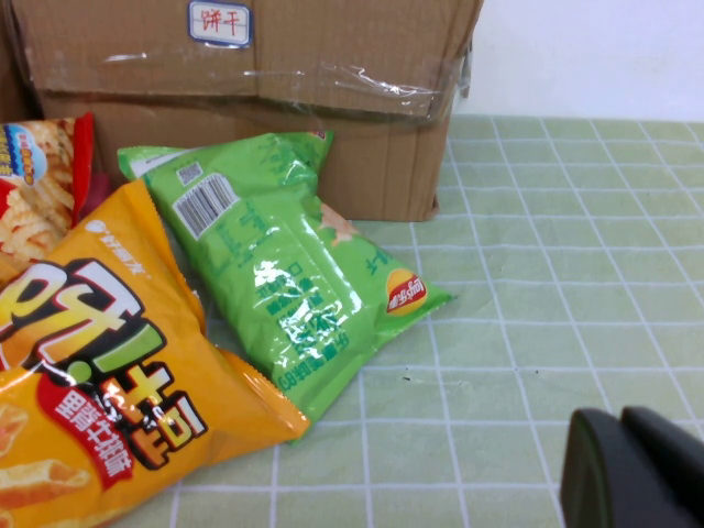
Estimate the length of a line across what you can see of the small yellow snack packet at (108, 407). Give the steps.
Physical size ~ 12.7 cm
Opposite edges: (18, 277), (164, 487)
Size in pixels = sqrt((164 - 18)**2 + (487 - 277)**2) = 256 px
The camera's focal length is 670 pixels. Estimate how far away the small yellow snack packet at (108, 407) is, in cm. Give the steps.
Depth = focal length * physical size / size in pixels = 670 * 12.7 / 256 = 33.2 cm
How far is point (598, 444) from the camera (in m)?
0.100
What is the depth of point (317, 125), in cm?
49.0
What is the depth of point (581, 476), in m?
0.108
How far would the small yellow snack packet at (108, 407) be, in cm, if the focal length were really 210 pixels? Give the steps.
Depth = focal length * physical size / size in pixels = 210 * 12.7 / 256 = 10.4 cm
